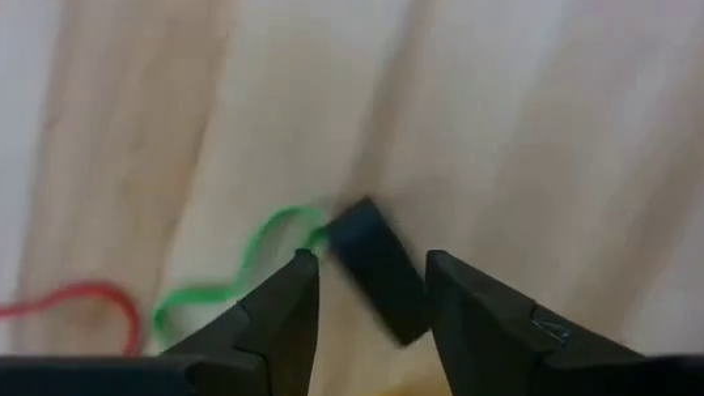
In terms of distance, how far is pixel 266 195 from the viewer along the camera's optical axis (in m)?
0.129

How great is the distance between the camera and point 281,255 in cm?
13.6

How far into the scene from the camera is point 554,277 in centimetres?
15.6

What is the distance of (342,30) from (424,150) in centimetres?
4.4

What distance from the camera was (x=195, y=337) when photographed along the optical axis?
6.2 cm

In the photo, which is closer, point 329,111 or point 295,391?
point 295,391

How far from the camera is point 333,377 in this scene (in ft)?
0.503

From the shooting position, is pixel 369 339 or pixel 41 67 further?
pixel 369 339

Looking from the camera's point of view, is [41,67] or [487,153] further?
[487,153]

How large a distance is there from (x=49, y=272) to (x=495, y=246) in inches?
5.65

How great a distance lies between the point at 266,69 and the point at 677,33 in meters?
0.128

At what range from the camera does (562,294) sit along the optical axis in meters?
0.159

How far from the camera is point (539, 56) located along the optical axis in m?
0.130

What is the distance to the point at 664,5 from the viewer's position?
0.131 m

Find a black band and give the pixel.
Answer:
(376,269)

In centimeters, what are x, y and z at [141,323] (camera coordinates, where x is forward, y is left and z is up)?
(13.5, 6.8, -4.1)

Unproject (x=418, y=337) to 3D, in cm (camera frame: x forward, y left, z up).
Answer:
(14.2, -2.2, -4.6)

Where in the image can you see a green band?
[245,265]

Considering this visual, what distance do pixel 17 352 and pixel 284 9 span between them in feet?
0.445
